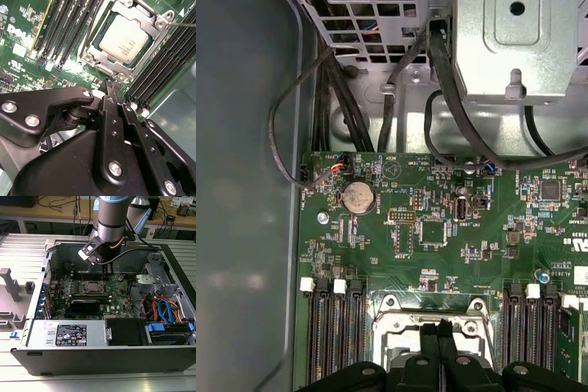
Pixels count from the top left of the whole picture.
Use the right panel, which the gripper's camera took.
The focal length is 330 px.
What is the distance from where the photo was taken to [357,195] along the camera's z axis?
208 mm

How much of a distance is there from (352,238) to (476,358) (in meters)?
0.118

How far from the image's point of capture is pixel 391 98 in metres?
0.229

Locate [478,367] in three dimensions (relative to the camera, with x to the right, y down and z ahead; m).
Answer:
(0.029, 0.058, 0.106)

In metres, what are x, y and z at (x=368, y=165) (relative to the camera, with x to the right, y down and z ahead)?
(-0.016, -0.020, 0.215)

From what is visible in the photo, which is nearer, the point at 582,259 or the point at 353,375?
the point at 353,375

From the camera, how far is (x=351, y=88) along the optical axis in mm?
237

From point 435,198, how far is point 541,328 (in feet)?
0.343

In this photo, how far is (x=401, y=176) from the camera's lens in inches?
8.34

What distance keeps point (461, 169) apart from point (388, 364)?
13.1 cm

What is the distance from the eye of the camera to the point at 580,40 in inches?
7.00

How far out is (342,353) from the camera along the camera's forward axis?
0.679 ft

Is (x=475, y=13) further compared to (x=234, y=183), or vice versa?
(x=234, y=183)

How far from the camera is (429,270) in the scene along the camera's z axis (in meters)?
0.206

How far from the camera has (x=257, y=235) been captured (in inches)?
6.83

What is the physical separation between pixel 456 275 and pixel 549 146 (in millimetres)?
109

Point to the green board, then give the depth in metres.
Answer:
(421, 205), 0.209 metres

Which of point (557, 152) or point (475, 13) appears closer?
point (475, 13)
